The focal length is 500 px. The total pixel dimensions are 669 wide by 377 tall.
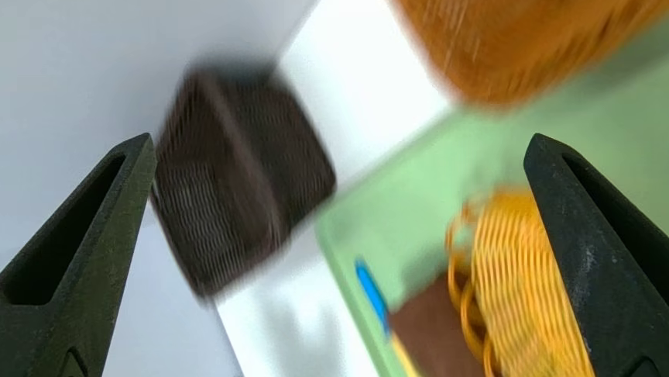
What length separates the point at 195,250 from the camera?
0.665 metres

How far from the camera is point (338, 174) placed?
1.677 feet

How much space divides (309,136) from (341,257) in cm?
13.2

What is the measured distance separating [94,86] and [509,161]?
36.3 cm

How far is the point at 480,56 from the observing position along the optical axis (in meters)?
0.276

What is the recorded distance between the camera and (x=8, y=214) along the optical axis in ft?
2.044

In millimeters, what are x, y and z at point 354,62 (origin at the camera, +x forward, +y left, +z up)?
(455, -17, 114)

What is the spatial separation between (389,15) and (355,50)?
0.052 m

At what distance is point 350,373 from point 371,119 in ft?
1.006

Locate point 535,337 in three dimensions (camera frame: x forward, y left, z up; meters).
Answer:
(0.336, -0.128, -0.096)

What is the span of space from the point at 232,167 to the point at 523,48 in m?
0.465

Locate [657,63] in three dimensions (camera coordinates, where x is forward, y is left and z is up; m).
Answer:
(0.272, -0.167, 0.065)

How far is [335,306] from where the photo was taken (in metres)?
0.577

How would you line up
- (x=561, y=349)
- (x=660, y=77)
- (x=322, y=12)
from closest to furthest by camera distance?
(x=660, y=77) < (x=561, y=349) < (x=322, y=12)

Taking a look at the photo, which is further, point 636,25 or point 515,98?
point 515,98

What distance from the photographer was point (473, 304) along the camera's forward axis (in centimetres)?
35.3

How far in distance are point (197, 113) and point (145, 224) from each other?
0.419 metres

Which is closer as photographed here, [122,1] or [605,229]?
[605,229]

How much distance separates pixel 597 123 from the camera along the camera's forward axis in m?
0.303

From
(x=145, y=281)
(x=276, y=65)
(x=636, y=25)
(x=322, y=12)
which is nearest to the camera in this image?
(x=636, y=25)

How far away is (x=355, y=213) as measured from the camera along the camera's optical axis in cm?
49.9

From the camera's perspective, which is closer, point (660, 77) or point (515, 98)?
point (515, 98)

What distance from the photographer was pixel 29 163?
521 millimetres
